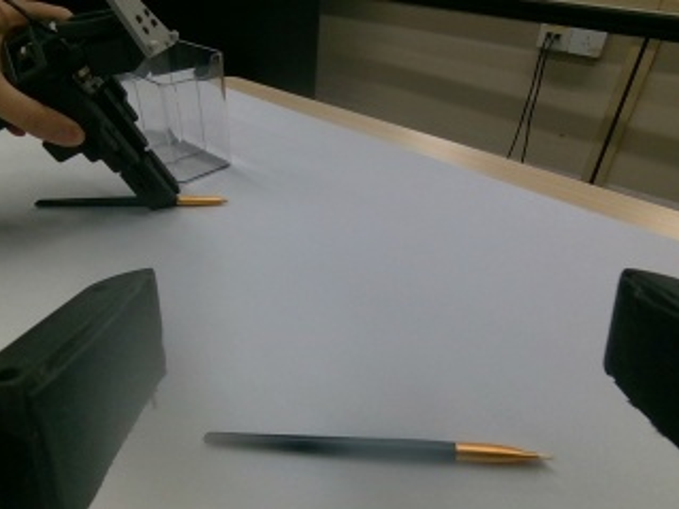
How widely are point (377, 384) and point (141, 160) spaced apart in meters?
0.24

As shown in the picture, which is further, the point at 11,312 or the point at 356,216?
the point at 356,216

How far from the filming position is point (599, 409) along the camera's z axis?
0.23m

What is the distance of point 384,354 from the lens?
25.0 centimetres

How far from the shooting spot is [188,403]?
0.22 metres

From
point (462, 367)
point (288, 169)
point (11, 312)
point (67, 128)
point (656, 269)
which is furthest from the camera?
point (288, 169)

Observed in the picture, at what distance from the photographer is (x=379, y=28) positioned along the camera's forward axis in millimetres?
1578

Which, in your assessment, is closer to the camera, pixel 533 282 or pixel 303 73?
pixel 533 282

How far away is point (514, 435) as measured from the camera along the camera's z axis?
212 millimetres

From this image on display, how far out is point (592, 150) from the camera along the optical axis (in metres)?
1.38

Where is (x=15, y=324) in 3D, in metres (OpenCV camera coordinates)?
(-0.181, 0.039, 0.258)

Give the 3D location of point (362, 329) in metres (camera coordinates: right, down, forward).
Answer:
(0.013, 0.043, 0.265)

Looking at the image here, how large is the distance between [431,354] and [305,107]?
0.46 m

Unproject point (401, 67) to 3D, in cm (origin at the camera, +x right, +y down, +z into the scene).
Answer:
(21.3, -64.7, 159.5)

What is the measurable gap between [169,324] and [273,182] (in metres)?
0.18

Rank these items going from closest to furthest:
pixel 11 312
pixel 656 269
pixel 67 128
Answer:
1. pixel 11 312
2. pixel 67 128
3. pixel 656 269

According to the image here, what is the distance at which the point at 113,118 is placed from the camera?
338 mm

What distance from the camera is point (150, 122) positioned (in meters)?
0.38

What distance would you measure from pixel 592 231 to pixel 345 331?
0.23 meters

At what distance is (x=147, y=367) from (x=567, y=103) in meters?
1.53

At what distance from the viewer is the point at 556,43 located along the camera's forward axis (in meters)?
1.28

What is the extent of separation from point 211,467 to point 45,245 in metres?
0.22

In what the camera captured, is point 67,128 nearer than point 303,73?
Yes
